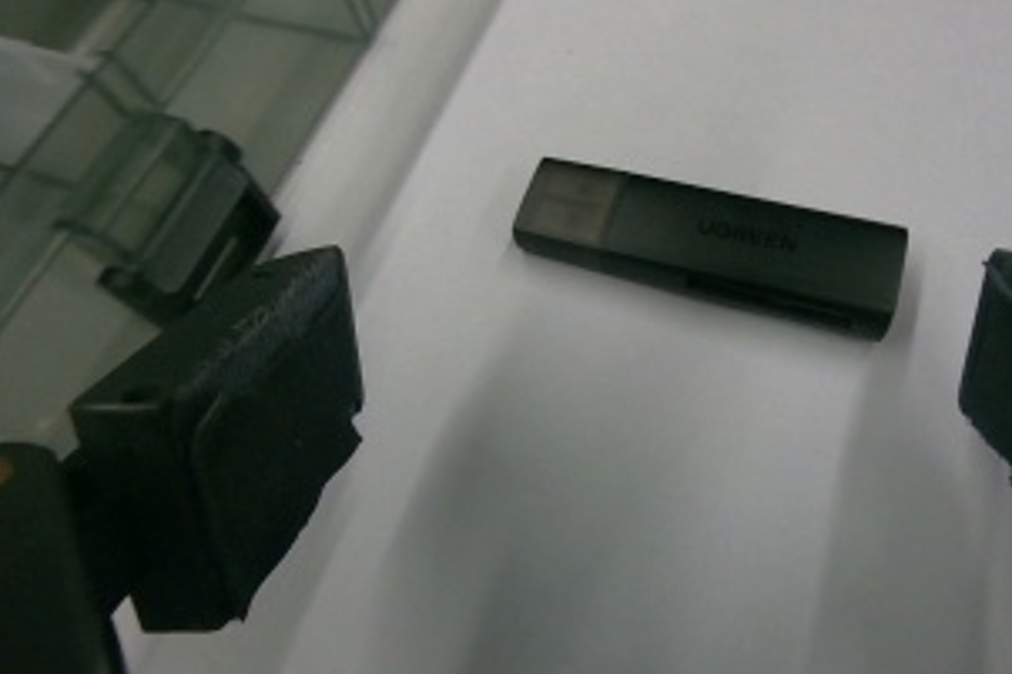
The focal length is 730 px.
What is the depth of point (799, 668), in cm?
9.5
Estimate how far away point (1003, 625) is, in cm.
9.5
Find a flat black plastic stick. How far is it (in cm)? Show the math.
Position in the image: (708, 243)
Endpoints: (516, 208), (901, 284)
Apparent span = sqrt((901 - 516)^2 + (284 - 208)^2) = 392 px
Actual span: about 6.2 cm
Distance = focal length * actual span / apparent span = 730 * 6.2 / 392 = 11.5 cm
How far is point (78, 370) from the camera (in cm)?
10.1
